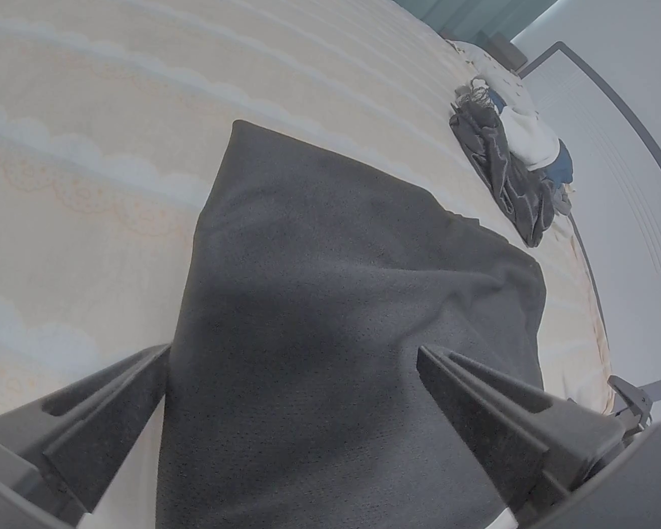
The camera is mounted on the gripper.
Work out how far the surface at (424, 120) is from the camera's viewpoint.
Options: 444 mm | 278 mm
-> 278 mm
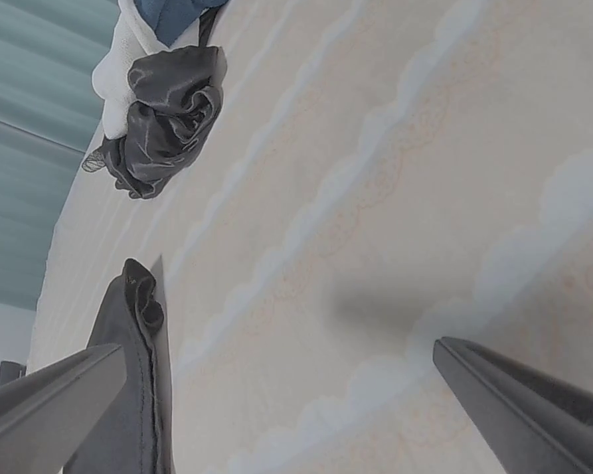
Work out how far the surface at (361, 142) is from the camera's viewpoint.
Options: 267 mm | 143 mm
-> 143 mm
